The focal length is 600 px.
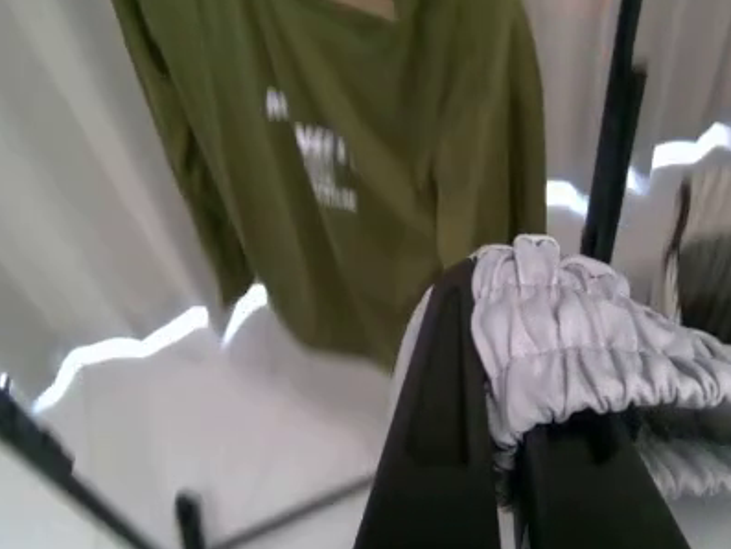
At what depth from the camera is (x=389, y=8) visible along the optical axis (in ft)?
1.28

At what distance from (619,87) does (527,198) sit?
0.26 metres

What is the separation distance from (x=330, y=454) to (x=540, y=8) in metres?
1.01

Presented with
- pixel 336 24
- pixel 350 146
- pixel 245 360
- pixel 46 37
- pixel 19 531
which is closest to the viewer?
pixel 336 24

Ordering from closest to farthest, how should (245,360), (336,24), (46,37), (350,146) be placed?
(336,24), (350,146), (46,37), (245,360)

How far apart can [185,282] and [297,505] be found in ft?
1.81

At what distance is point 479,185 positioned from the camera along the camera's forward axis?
42.8 centimetres

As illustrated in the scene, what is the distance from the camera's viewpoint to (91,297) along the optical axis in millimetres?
1336

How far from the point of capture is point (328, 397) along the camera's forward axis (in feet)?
4.15

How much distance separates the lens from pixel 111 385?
137.3 centimetres

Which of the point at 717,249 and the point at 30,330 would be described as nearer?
the point at 717,249

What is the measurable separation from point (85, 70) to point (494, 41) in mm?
876

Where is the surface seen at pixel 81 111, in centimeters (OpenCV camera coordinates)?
(-47.8, -27.8, 108.4)

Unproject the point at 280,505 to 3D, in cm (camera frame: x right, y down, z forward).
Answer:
(-15.1, 42.4, 110.4)

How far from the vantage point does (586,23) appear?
1.29 metres

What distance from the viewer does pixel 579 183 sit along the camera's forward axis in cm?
158.9

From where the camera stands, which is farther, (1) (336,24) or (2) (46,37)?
(2) (46,37)

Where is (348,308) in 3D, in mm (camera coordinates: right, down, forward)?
(-15, 37, 645)

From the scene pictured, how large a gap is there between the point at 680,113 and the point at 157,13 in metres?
1.51

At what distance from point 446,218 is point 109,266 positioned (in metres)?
1.02

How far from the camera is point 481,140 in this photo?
409mm

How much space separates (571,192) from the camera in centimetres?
160.0

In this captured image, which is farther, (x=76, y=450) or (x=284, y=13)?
(x=76, y=450)
